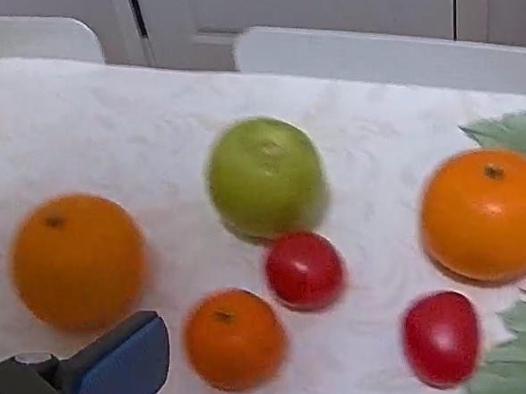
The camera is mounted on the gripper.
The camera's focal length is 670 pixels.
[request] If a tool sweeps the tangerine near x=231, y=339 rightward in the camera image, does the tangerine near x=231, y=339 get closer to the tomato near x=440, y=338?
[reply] Yes.
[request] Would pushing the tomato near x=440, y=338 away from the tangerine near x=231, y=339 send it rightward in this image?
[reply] Yes.
